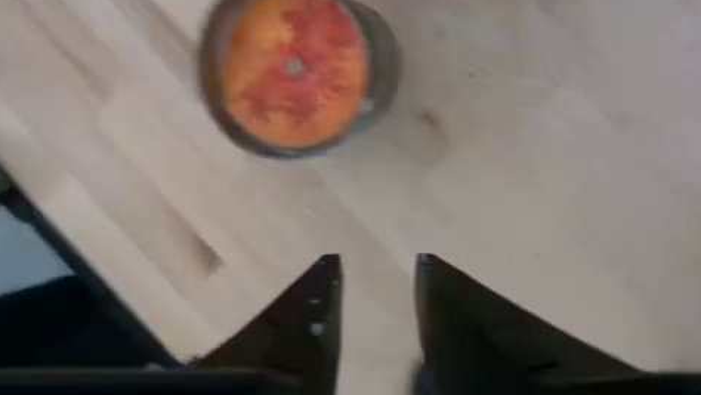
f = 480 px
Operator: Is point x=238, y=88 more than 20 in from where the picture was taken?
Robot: No.
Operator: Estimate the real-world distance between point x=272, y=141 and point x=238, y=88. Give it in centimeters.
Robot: About 2.8 cm.
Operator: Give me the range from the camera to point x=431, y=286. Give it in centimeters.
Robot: About 9.0 cm.
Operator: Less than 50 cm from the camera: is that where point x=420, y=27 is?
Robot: Yes.
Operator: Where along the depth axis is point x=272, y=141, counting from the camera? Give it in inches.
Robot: About 8.3 in.
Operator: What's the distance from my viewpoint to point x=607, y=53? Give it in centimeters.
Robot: About 24.3 cm.
